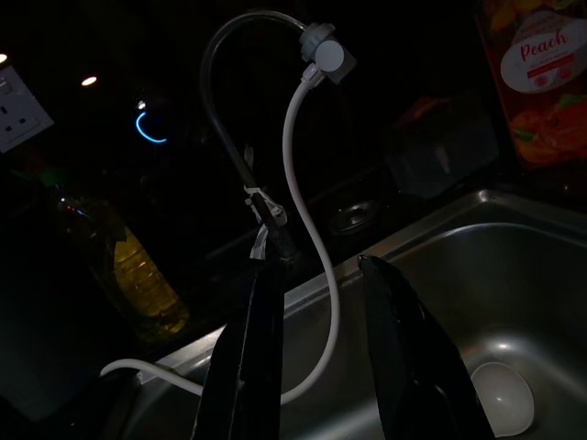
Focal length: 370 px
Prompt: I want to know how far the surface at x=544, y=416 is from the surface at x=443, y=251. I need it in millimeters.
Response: 194 millimeters

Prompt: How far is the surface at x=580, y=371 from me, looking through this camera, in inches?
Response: 15.1 inches

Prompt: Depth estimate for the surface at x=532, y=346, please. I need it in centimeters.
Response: 42.6 centimeters

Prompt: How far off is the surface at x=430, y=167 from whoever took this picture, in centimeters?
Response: 46.5 centimeters

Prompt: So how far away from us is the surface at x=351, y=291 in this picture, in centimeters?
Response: 44.7 centimeters

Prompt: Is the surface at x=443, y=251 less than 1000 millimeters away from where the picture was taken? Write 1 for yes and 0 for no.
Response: 1

